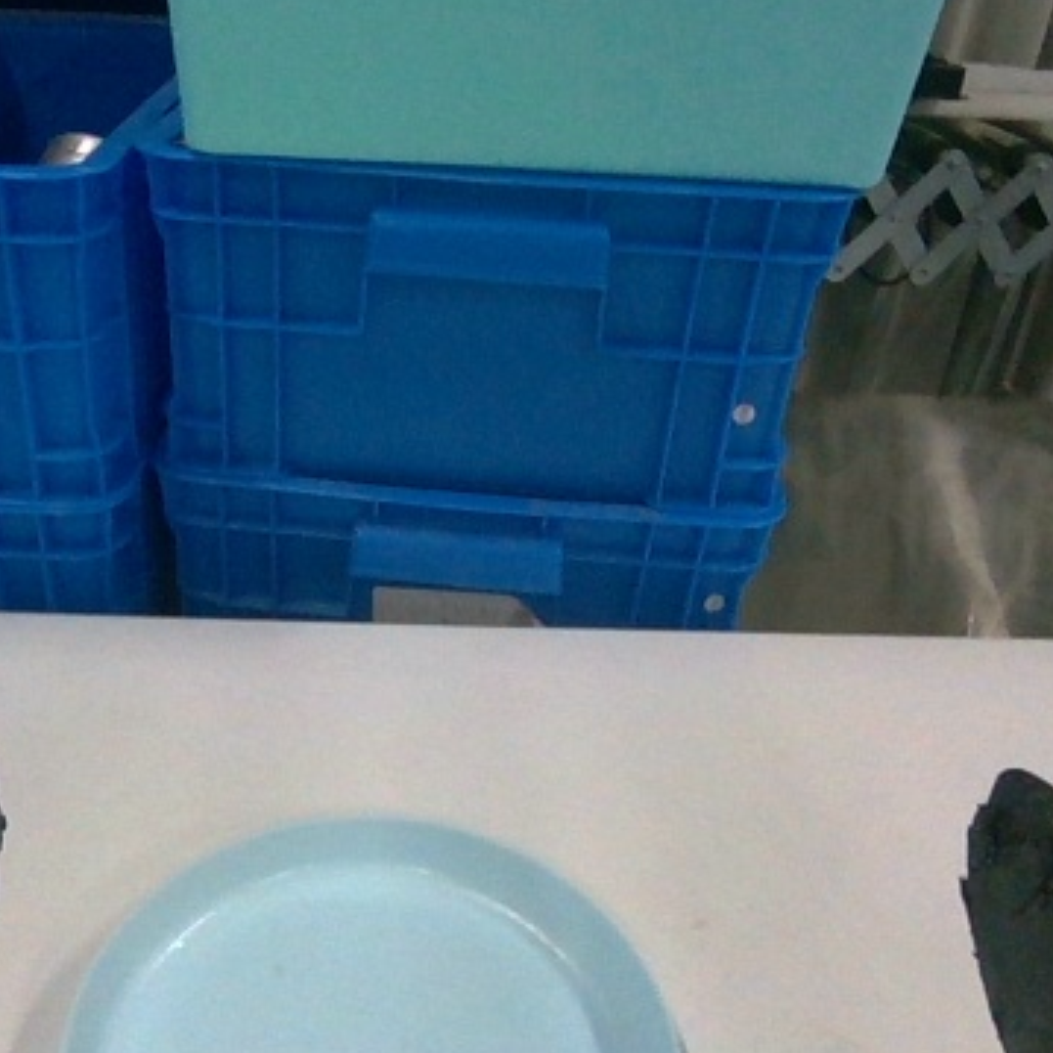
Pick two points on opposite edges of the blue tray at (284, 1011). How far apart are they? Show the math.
True size ≈ 18.9 cm
Endpoints: (71, 1011), (667, 1011)
Apparent size = 667 − 71 = 596 px
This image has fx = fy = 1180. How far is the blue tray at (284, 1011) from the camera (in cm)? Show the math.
Depth = focal length × true size ÷ apparent size = 1180 × 18.9 ÷ 596 = 37.4 cm
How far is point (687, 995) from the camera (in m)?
0.390
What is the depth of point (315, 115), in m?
0.487
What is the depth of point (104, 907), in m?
0.414
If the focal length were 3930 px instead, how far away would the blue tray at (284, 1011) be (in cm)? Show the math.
Depth = focal length × true size ÷ apparent size = 3930 × 18.9 ÷ 596 = 124.6 cm
